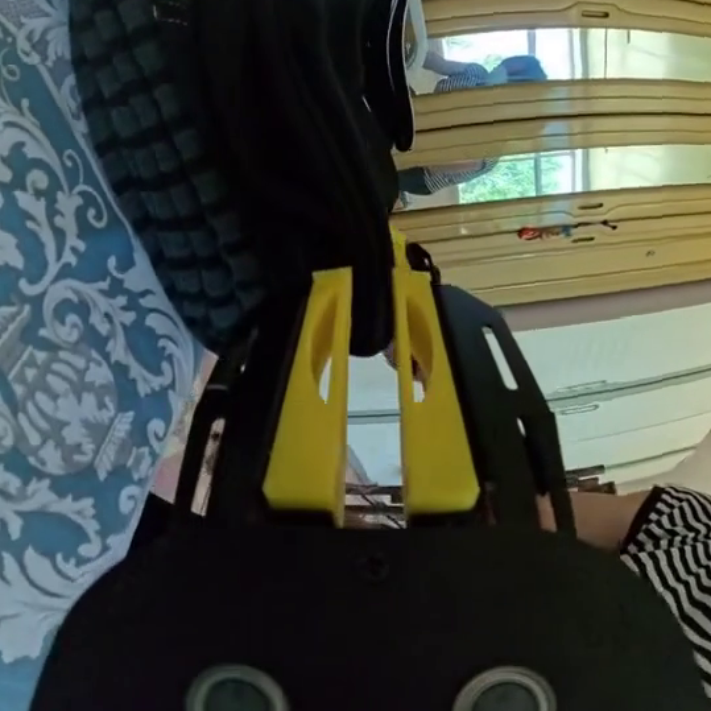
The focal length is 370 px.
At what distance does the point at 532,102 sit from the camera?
3.324 ft

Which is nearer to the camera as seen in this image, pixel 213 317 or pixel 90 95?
pixel 90 95

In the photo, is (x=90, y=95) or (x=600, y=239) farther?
(x=600, y=239)

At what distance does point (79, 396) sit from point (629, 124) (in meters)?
1.660

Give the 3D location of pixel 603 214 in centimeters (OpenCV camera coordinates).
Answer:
(103.1, -54.6, 124.9)

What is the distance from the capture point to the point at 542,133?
107.7 centimetres

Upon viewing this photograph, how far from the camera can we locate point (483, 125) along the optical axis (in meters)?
1.115

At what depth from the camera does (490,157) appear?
118.5 centimetres

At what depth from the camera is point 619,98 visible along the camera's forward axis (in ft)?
2.993

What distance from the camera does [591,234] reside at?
1.330 metres

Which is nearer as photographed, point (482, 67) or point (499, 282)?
point (482, 67)

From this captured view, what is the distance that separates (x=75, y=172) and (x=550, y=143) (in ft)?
4.703

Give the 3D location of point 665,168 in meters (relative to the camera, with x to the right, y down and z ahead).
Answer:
(1.287, -0.711, 1.064)

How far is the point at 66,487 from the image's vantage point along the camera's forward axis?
0.605ft

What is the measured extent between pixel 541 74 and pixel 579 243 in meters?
0.728

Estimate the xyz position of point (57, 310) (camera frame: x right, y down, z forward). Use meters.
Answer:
(-0.190, -0.020, 0.192)

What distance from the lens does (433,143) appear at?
3.960 ft

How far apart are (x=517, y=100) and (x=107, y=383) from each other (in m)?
1.413

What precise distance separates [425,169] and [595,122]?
2.275 feet

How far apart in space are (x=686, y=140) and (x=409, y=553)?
5.794 ft

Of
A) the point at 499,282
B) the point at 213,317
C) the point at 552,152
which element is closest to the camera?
the point at 213,317

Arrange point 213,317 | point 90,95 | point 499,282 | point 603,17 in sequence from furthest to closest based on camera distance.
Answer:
point 499,282 > point 603,17 > point 213,317 > point 90,95

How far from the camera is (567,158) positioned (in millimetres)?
1167
